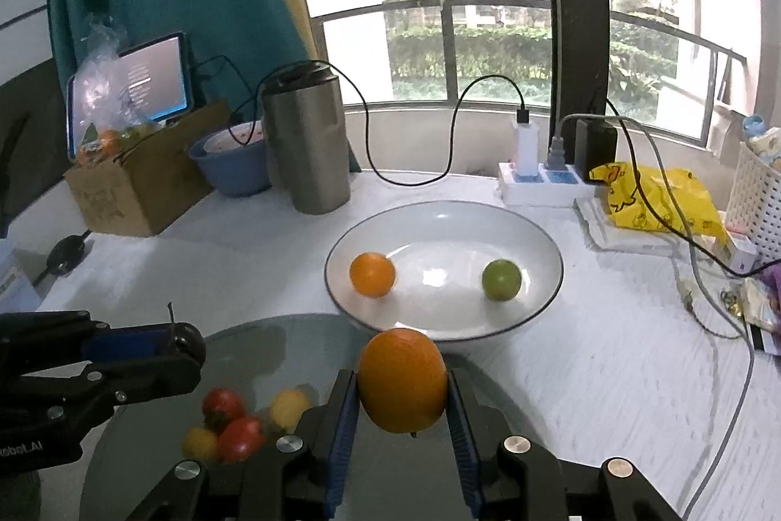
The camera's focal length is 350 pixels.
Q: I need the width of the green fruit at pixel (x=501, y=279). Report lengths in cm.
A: 2.9 cm
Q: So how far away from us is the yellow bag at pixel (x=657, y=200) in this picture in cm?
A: 24.2 cm
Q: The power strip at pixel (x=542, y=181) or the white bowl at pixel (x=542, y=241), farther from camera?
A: the power strip
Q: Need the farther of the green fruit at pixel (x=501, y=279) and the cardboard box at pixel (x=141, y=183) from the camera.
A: the cardboard box
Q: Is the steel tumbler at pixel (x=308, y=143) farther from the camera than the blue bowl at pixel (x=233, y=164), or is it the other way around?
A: the blue bowl
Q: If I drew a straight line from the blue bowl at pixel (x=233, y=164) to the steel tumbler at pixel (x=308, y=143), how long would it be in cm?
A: 13.3 cm
